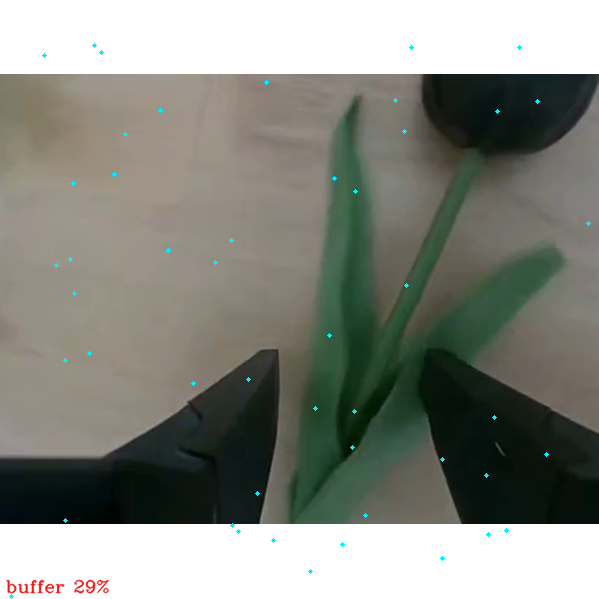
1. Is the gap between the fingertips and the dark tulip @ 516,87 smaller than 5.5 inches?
yes
